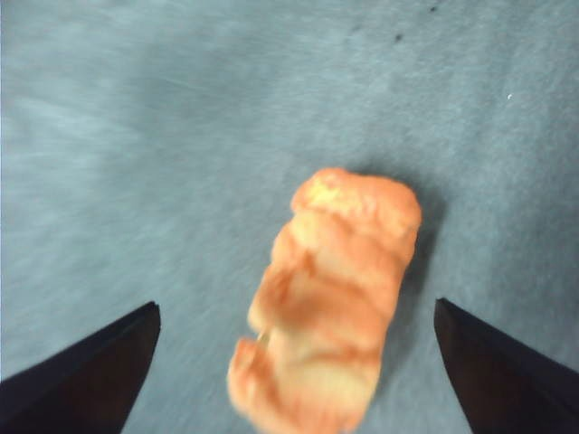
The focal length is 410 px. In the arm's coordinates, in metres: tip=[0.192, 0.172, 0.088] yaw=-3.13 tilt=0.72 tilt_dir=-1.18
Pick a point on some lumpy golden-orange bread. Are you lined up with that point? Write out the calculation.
Lumpy golden-orange bread: at (322, 307)
Where the gripper would land, going straight down: (327, 318)
Offset right in the image ≈ -0.002 m
Offset up in the image ≈ 0.004 m
Image right, in the arm's axes = (cos(yaw), sin(yaw)) = (cos(-3.13), sin(-3.13)) = (-1.000, -0.012)
Image up, in the arm's axes = (-sin(yaw), cos(yaw)) = (0.012, -1.000)
Move = offset right × image right + offset up × image up = -0.002 × (-1.000, -0.012) + 0.004 × (0.012, -1.000) = (0.002, -0.004) m
Target = tip + move = (0.192, 0.172) + (0.002, -0.004) = (0.194, 0.168) m
Distance to move = √(0.002² + (-0.004)²) = 0.004 m
Lined up (within 0.02 m)? 0.004 < 0.02, so yes
